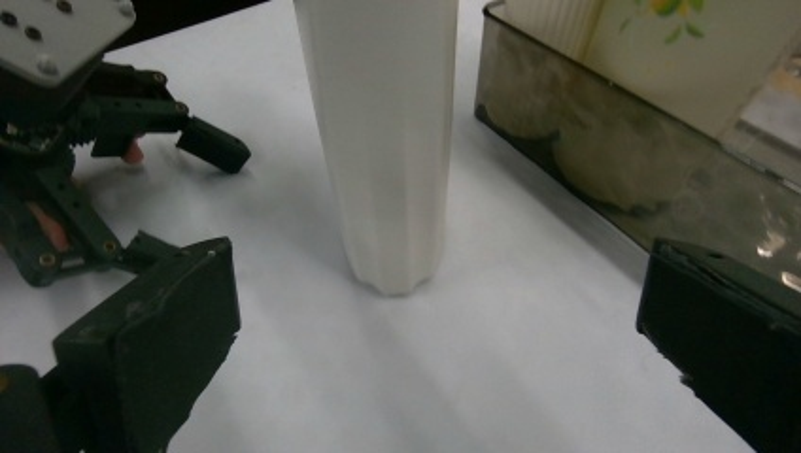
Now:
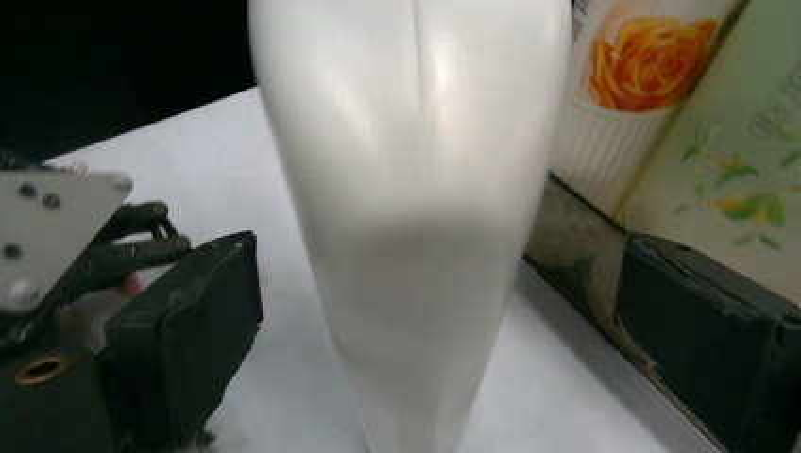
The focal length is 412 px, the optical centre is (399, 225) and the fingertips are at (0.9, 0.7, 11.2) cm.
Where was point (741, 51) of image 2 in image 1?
out of view
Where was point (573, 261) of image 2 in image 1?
[547, 131]
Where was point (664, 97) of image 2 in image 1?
out of view
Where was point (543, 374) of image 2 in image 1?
[513, 220]
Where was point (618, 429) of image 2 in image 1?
[581, 259]
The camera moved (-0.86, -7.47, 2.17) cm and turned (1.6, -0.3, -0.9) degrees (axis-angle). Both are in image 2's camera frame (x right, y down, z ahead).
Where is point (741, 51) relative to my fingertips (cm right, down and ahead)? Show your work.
Match in image 1: out of view, so can't triangulate
Depth by eye ≈ 13.1 cm
Right of the camera = (x − centre x) × depth ÷ focal length = (741 − 399) × 13.1 ÷ 412 = 10.9 cm
Down from the camera = (y − centre y) × depth ÷ focal length = (51 − 225) × 13.1 ÷ 412 = -5.5 cm
Offset = (right, down, depth) − fingertips = (10.9, -5.5, 13.1) − (0.9, 0.7, 11.2) = (10.0, -6.2, 1.9) cm
Would closing now pinch that exact spot? no
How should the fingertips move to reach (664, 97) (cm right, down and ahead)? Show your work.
Match in image 1: out of view, so can't triangulate
Depth by eye ≈ 15.7 cm
Right of the camera ≈ 10.2 cm
Down from the camera ≈ -5.0 cm
Offset = (right, down, depth) − fingertips = (10.2, -5.0, 15.7) − (0.9, 0.7, 11.2) = (9.3, -5.7, 4.5) cm
Would closing now pinch that exact spot? no
